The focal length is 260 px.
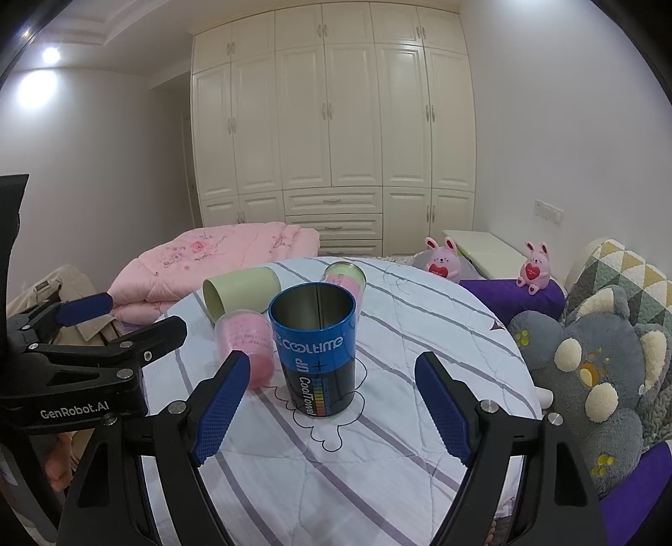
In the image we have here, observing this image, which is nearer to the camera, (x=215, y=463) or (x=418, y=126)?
(x=215, y=463)

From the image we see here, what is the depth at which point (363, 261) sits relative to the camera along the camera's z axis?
536 millimetres

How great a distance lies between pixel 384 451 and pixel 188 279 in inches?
36.50

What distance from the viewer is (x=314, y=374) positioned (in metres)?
0.184

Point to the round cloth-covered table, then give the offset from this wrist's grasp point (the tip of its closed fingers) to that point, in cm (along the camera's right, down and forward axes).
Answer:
[378, 454], offset (3.7, 9.7, 4.7)

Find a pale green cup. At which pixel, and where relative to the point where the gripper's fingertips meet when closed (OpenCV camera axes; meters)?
[240,290], offset (-0.124, -0.034, 0.205)

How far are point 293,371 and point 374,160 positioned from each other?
1916 mm

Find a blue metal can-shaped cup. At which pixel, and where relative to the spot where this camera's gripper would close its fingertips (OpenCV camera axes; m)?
[315,350], offset (-0.012, 0.005, 0.043)

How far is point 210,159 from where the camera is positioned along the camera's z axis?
1.838 metres

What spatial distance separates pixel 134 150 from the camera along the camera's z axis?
188.6cm

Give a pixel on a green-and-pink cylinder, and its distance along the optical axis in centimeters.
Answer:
[345, 277], 33.3 centimeters

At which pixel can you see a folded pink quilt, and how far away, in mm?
(219, 256), 1080 mm

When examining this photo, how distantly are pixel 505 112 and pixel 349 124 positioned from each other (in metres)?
1.130

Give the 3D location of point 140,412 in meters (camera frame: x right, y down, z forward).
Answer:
(-0.071, 0.046, 0.068)

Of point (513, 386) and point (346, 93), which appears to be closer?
point (513, 386)

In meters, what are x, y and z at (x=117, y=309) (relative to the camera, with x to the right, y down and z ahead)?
(-0.975, 0.096, 0.880)

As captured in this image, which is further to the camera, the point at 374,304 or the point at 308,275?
the point at 308,275

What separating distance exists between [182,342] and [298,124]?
2014 millimetres

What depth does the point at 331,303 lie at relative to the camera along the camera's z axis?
0.217m

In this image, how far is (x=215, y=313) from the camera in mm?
367

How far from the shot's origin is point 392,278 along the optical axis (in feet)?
1.509

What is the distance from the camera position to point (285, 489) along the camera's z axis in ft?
0.491

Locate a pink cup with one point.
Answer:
[246, 340]
